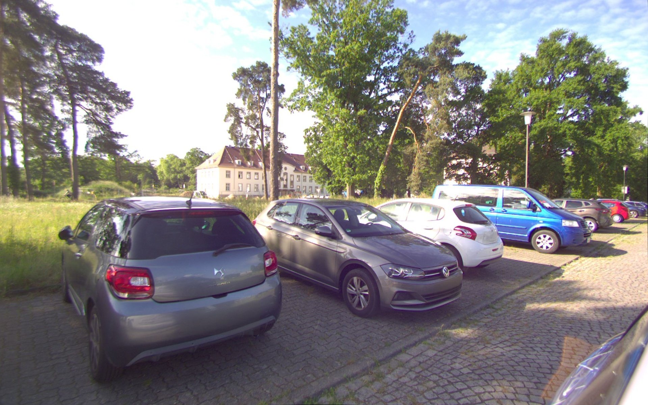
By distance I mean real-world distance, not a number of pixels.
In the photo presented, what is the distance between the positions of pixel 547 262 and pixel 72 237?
30.8 ft

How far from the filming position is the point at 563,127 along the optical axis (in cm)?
4797

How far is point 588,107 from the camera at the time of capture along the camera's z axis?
46650 millimetres

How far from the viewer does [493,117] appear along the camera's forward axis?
5796cm

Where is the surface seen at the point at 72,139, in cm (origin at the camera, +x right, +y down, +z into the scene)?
(-2761, -634, 3745)

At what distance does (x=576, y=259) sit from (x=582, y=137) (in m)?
48.7

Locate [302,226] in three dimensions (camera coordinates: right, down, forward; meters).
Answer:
(-0.27, 0.43, 5.41)

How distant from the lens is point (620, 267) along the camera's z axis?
7.38 meters

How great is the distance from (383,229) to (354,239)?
0.79 meters

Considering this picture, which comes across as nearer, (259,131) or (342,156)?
(342,156)

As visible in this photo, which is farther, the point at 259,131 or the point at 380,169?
the point at 259,131

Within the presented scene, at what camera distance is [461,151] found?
158 ft

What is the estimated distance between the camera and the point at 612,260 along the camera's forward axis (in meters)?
8.43

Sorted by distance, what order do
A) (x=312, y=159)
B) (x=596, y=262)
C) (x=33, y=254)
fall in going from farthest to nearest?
(x=312, y=159) → (x=596, y=262) → (x=33, y=254)

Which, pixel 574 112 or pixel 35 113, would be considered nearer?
pixel 35 113

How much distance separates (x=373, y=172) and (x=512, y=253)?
109ft

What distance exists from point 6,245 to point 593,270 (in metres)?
12.0

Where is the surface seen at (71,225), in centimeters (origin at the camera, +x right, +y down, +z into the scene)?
(-301, 32, 406)

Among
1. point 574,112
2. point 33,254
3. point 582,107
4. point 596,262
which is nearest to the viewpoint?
point 33,254

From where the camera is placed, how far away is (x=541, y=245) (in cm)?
991

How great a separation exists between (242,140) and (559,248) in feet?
157

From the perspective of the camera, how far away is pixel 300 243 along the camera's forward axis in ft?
17.3

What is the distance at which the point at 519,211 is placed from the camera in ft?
34.0
